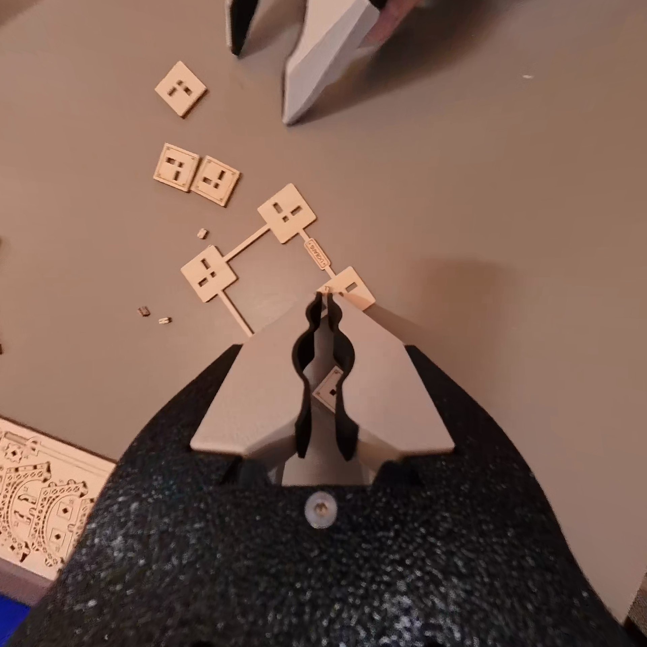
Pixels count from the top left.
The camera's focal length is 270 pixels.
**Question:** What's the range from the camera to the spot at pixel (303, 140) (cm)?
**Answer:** 16 cm

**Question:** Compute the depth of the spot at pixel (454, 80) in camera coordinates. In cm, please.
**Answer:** 15 cm

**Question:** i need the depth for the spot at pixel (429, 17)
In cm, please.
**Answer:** 15 cm

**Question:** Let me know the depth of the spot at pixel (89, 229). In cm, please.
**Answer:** 17 cm

